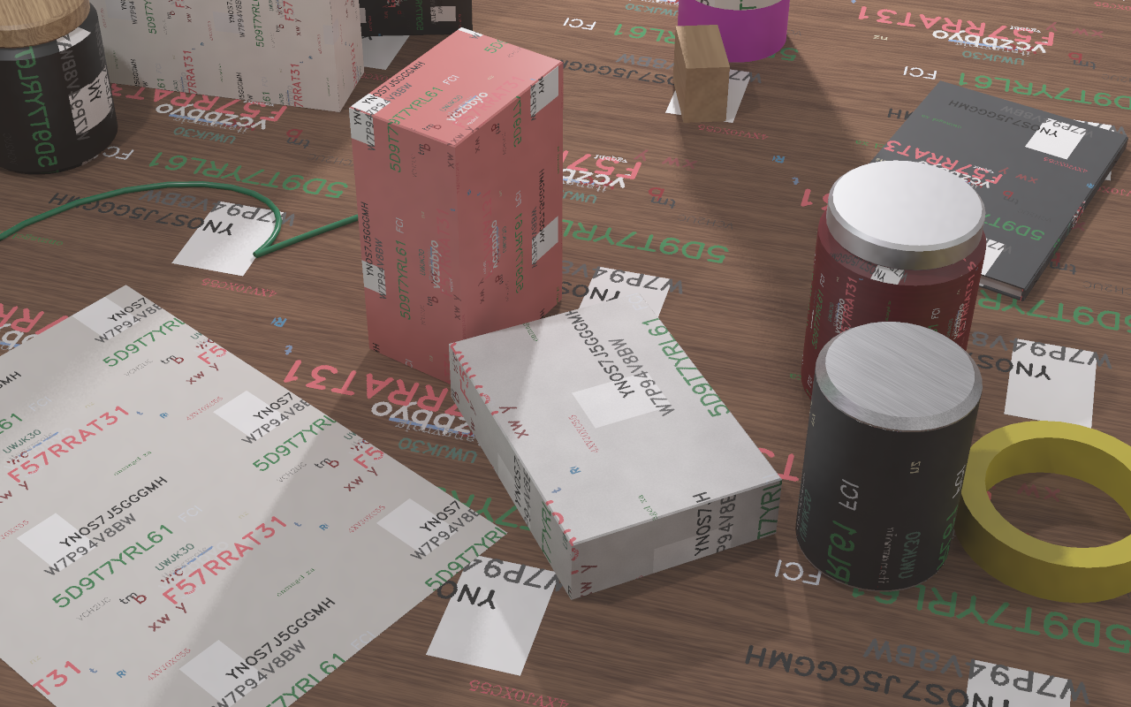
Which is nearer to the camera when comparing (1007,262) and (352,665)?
(352,665)

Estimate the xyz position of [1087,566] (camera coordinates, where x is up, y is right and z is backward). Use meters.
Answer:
(-0.098, 0.240, -0.815)

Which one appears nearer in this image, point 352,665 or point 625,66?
point 352,665

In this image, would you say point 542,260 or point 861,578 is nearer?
point 861,578

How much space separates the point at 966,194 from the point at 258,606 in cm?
39.6

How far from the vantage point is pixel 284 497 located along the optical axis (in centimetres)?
88.1

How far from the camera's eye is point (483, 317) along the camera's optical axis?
3.054 feet

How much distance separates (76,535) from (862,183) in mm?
423

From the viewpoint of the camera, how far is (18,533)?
861 mm

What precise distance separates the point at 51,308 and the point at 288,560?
0.25m

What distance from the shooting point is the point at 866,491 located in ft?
2.60

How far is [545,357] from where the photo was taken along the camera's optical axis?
907mm

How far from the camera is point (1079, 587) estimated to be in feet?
2.70

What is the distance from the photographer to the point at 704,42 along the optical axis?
3.761 feet

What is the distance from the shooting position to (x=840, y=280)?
0.87 m

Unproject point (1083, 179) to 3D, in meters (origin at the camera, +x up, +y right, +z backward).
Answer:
(0.106, 0.317, -1.084)

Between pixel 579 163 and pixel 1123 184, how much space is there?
13.28 inches
